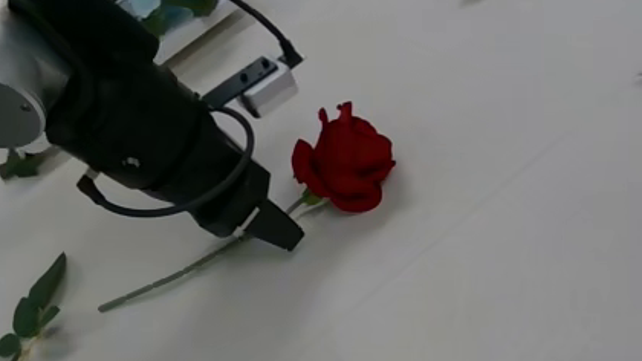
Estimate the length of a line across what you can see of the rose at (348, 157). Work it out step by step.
Real size: about 7.4 cm
Edge pixels: (320, 198), (371, 126)
Apparent size = sqrt((371 - 320)^2 + (198 - 126)^2) = 88 px
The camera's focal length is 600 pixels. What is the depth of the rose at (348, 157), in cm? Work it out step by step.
Depth = focal length * real size / apparent size = 600 * 7.4 / 88 = 50.5 cm
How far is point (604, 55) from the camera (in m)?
0.503
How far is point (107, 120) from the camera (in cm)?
38.3
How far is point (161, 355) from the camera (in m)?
0.513
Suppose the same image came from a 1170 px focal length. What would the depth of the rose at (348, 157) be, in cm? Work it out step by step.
Depth = focal length * real size / apparent size = 1170 * 7.4 / 88 = 98.4 cm
